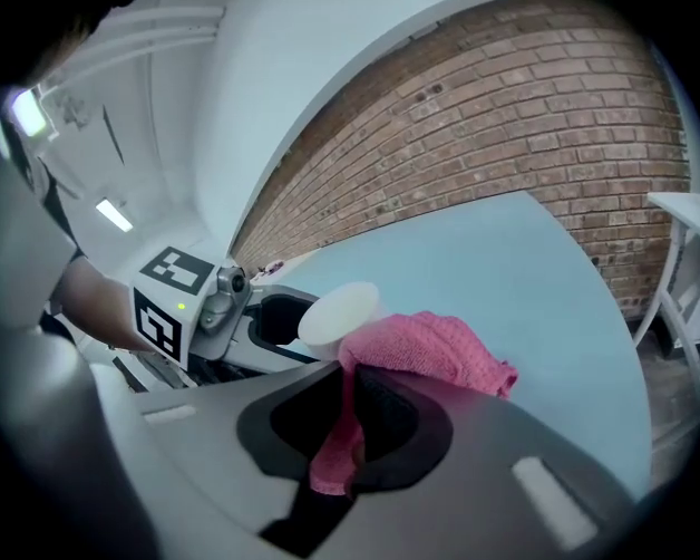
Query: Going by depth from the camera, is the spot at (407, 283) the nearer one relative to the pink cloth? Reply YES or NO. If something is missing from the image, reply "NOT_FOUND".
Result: NO.
